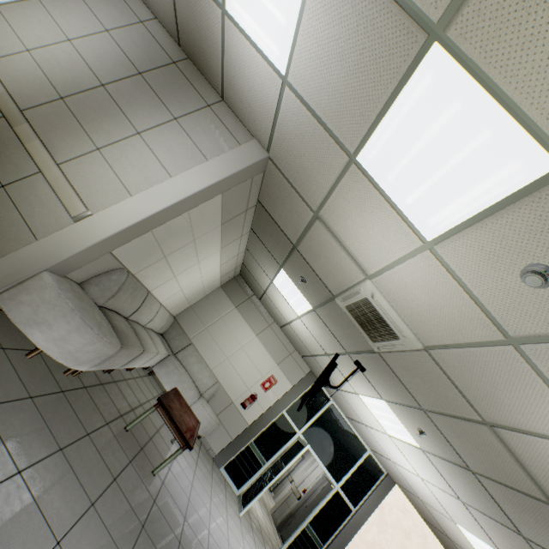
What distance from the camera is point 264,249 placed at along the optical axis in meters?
5.43

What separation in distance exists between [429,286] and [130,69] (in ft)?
14.4

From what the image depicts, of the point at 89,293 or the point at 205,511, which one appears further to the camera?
the point at 205,511

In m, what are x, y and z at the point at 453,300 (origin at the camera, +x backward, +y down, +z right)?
(-2.44, 0.23, 1.59)

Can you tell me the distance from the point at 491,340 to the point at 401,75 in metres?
2.19

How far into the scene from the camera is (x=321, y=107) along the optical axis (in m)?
2.42

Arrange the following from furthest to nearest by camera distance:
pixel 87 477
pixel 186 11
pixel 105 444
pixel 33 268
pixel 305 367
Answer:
pixel 305 367
pixel 186 11
pixel 105 444
pixel 33 268
pixel 87 477

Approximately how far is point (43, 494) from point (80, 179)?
2.79 meters

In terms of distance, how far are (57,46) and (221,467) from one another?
27.3ft

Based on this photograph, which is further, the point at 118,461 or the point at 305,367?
the point at 305,367

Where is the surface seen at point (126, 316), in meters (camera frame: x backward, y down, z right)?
(-4.31, 0.67, -2.32)

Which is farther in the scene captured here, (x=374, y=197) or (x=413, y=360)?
(x=413, y=360)

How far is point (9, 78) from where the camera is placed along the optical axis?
3.15 metres

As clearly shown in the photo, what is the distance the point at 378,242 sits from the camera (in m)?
2.78

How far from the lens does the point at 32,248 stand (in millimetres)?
2633

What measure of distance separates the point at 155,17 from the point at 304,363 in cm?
774

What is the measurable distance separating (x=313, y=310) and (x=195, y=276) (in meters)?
2.56

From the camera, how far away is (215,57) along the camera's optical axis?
3.25 meters

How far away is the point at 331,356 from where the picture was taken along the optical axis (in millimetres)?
5785

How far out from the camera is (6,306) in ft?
8.07

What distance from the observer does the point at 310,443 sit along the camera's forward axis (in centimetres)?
725

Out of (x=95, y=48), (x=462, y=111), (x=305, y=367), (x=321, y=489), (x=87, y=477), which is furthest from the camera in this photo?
(x=321, y=489)

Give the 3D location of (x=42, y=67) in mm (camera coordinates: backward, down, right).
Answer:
(-3281, -2476, -2774)
